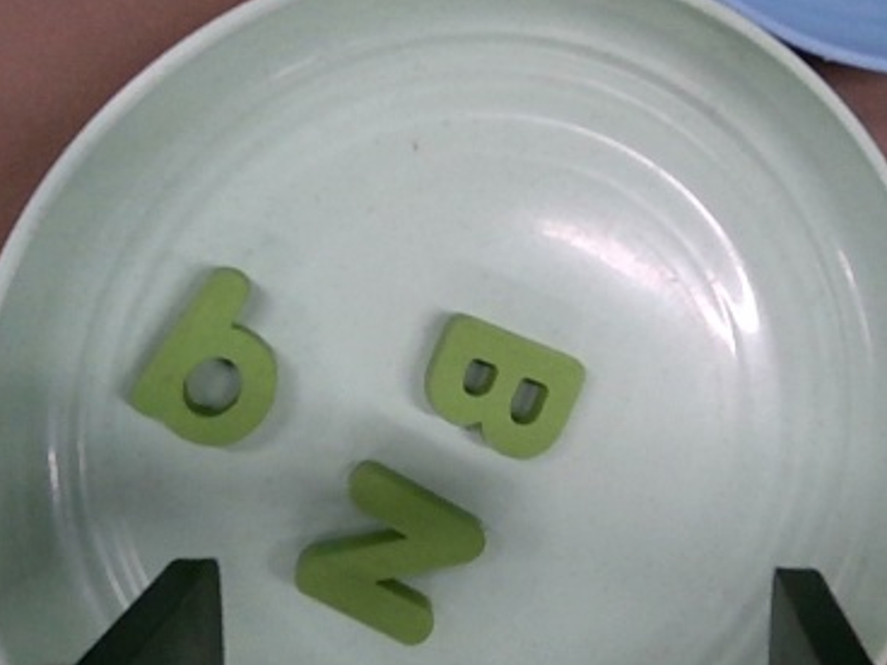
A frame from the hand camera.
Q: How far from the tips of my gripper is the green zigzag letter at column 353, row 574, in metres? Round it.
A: 0.04 m.
